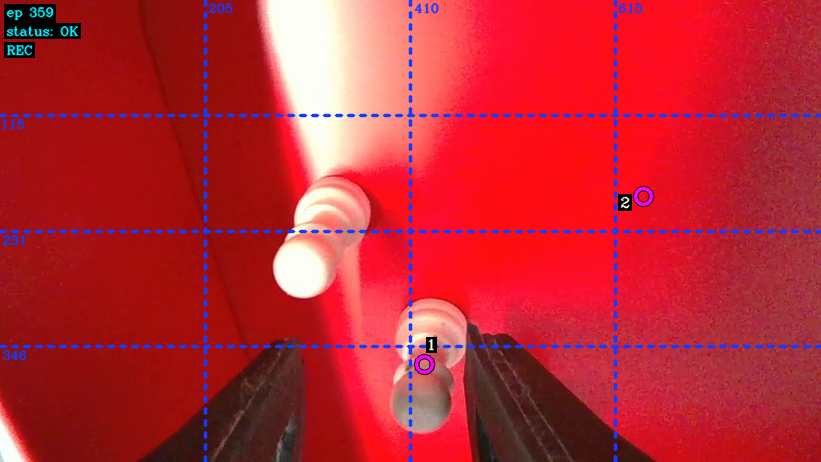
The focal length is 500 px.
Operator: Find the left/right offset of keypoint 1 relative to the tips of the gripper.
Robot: Probably 0.6 centimeters right.
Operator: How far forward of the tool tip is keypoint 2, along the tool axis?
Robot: 1.5 centimeters in the pointing direction.
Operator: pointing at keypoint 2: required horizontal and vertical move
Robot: Translate 4.8 centimeters right and 2.9 centimeters up.
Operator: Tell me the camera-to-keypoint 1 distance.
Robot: Close to 9.5 centimeters.
